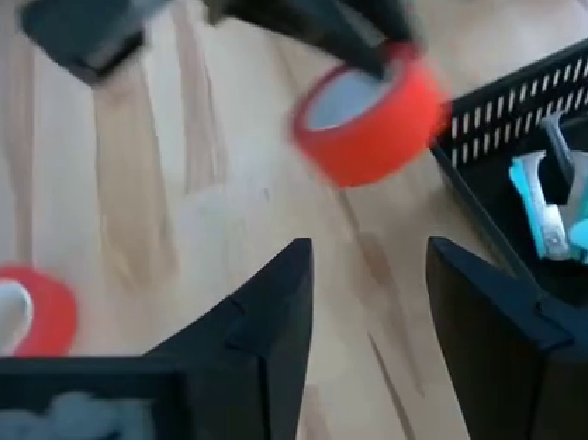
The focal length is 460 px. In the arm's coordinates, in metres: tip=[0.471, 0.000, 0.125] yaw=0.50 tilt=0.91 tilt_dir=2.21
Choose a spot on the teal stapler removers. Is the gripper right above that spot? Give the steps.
Teal stapler removers: at (580, 201)
Where the gripper would land: (406, 362)
Error right in the image: about 0.090 m
Error up in the image: about 0.066 m
Image right, in the arm's axes = (cos(yaw), sin(yaw)) = (cos(0.50), sin(0.50)) = (0.878, 0.479)
Image up, in the arm's axes = (-sin(yaw), cos(yaw)) = (-0.479, 0.878)
Move = error right * image right + error up * image up = 0.090 * (0.878, 0.479) + 0.066 * (-0.479, 0.878) = (0.047, 0.101) m
Goal = tip + move = (0.471, 0.000) + (0.047, 0.101) = (0.518, 0.101) m
Length of the move = sqrt(0.047^2 + 0.101^2) = 0.111 m
Lined up (within 0.02 m)? 0.111 >= 0.02, so no
